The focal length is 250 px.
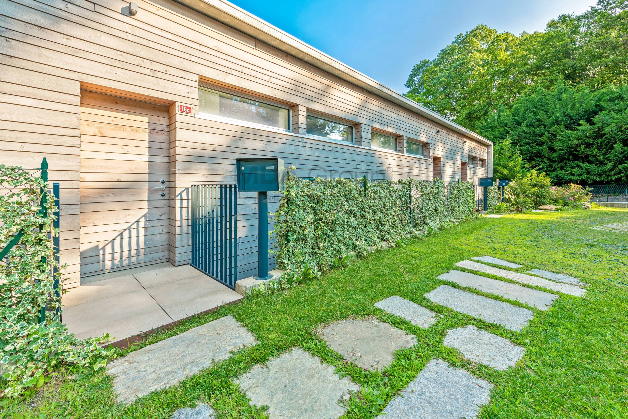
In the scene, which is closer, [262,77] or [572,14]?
[262,77]

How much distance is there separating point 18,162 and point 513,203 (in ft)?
47.0

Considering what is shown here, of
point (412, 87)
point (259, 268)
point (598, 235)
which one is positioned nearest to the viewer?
point (259, 268)

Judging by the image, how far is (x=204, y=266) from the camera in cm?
346

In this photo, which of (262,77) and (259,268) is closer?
(259,268)

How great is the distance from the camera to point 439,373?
1.54 meters

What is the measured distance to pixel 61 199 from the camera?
2.73m

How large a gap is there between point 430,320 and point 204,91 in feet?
14.3

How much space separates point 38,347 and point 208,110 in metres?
3.52

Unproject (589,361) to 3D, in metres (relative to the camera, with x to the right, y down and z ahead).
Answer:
(1.76, 0.97, 1.61)

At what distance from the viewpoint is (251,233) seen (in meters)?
4.41

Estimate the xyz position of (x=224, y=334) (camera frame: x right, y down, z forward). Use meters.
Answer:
(-0.72, 0.99, 2.00)

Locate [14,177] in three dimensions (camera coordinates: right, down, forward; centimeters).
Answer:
(-176, -19, 148)

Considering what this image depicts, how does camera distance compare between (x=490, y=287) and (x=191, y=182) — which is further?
(x=191, y=182)

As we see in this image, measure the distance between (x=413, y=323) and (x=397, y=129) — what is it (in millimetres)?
7125

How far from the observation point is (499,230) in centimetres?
639

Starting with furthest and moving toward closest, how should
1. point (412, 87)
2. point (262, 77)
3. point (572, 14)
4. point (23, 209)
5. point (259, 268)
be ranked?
point (412, 87), point (572, 14), point (262, 77), point (259, 268), point (23, 209)

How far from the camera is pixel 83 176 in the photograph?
3120 mm

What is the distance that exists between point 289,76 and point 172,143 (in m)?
2.70

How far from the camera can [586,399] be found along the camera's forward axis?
1.33m

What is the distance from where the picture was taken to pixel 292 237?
3.18m

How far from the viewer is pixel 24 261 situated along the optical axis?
148cm

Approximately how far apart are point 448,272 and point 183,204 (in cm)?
383
